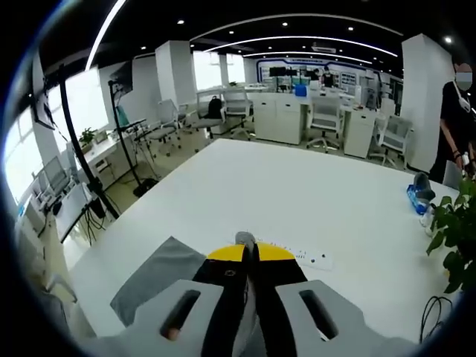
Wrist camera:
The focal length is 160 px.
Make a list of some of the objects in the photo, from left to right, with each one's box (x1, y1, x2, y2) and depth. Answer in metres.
black tripod stand: [108, 80, 158, 197], 1.731 m
gray cloth: [110, 237, 205, 327], 0.356 m
white office chair: [145, 100, 181, 156], 2.610 m
black backpack: [205, 96, 222, 119], 2.454 m
white office chair: [223, 87, 252, 141], 2.534 m
white cabinet: [252, 93, 307, 145], 2.413 m
white power strip: [255, 237, 333, 271], 0.337 m
computer monitor: [269, 67, 286, 77], 4.579 m
computer monitor: [286, 69, 298, 76], 4.691 m
white office chair: [306, 96, 342, 152], 2.027 m
white cabinet: [344, 111, 376, 158], 1.861 m

